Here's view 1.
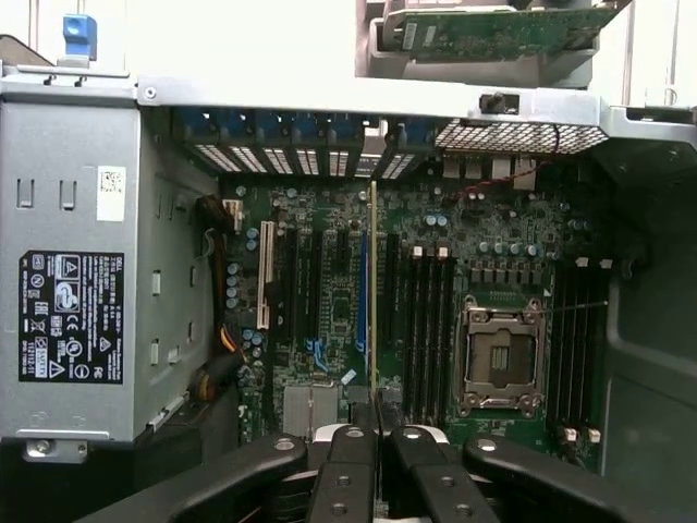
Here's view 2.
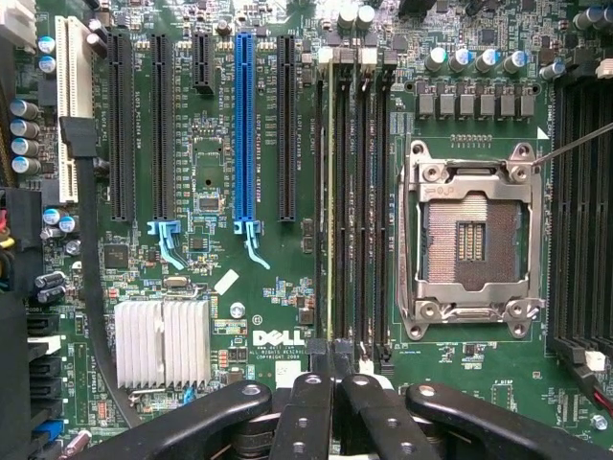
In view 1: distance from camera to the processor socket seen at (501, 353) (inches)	14.2
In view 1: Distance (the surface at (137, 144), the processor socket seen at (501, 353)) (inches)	12.1
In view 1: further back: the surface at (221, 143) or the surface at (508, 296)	surface at (508, 296)
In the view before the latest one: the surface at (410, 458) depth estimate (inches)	3.8
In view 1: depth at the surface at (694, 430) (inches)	10.9
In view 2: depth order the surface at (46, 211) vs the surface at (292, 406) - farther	surface at (46, 211)
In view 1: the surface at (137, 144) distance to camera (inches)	8.1
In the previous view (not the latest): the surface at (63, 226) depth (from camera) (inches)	8.0
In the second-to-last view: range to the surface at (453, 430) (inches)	14.3
